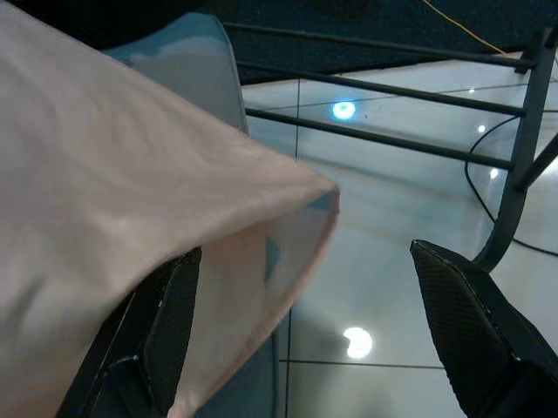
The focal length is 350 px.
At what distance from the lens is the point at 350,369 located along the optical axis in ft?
1.93

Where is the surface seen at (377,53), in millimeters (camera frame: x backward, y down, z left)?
(-882, -382, -247)

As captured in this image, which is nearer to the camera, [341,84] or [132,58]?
[132,58]

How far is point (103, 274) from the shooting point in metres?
0.08

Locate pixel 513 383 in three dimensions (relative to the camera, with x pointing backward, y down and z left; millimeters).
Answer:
(-68, 35, -45)

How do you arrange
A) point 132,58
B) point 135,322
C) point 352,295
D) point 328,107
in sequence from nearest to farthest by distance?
1. point 135,322
2. point 132,58
3. point 352,295
4. point 328,107

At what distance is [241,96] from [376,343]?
464 millimetres

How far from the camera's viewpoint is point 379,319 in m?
0.62

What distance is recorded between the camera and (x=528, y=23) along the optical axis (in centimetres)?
87.5

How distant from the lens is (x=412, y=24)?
3.007ft

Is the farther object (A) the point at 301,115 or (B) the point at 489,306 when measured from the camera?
(A) the point at 301,115

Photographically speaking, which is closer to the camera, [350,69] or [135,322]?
[135,322]

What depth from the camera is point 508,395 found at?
0.07 meters

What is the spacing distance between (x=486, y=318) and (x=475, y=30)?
1039 millimetres

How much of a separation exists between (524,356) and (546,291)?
2.243 feet

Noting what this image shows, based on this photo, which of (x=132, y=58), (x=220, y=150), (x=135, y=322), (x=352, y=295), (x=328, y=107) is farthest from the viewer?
(x=328, y=107)

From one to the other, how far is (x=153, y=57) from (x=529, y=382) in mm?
492

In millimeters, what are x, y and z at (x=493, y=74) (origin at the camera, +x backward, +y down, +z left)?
(-818, -306, -500)

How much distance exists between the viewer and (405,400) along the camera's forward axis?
559 mm

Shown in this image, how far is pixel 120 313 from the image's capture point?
7.6cm

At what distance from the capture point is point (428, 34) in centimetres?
89.3

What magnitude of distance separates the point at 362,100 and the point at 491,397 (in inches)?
32.53

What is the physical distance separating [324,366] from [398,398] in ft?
0.41
